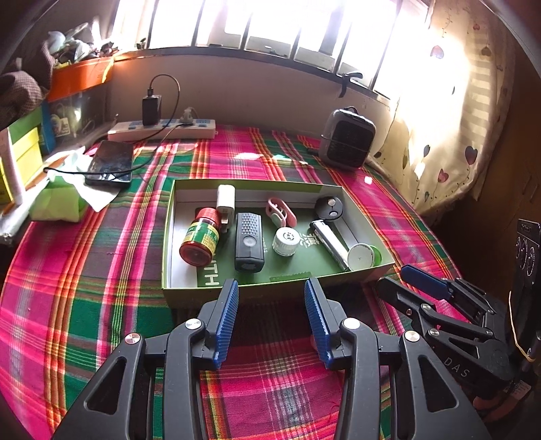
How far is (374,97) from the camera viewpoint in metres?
0.524

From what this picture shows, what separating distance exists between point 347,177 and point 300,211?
210mm

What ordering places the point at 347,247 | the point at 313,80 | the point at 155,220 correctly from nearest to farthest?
the point at 155,220 < the point at 347,247 < the point at 313,80

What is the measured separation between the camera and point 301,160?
431 millimetres

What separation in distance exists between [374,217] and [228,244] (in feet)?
0.869

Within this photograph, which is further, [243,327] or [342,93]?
[342,93]

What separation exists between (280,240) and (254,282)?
52mm

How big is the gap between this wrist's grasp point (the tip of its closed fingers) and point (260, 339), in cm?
6.3

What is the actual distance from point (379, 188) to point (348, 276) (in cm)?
35.2

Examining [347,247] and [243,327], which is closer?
[243,327]

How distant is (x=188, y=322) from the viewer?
0.078 meters

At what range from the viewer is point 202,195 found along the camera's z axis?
0.825 feet

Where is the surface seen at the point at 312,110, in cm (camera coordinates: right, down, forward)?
(12.7, -35.8, 54.1)

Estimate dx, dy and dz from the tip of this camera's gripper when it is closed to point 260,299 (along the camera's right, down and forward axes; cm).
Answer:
(-0.8, 2.5, 4.3)

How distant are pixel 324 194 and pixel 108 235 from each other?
296 millimetres

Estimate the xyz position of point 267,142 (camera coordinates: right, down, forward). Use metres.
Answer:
(-0.005, -0.210, 0.468)

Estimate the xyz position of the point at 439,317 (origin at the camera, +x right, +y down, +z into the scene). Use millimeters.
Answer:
(113, 58, 96)

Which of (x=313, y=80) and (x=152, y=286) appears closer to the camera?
(x=152, y=286)

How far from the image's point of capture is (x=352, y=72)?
467mm

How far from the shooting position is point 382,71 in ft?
1.528

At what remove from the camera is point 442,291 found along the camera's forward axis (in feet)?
0.446

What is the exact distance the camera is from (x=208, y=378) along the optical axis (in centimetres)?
12.4

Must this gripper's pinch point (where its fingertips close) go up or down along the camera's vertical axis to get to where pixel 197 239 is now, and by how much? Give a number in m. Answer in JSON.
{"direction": "up", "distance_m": 0.027}

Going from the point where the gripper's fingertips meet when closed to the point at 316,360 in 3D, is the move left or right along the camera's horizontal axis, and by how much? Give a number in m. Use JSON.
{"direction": "right", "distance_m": 0.041}

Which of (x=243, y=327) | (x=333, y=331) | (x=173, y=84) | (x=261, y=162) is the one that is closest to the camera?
(x=333, y=331)

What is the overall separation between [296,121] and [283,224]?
0.453m

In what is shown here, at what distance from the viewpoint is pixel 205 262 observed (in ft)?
0.602
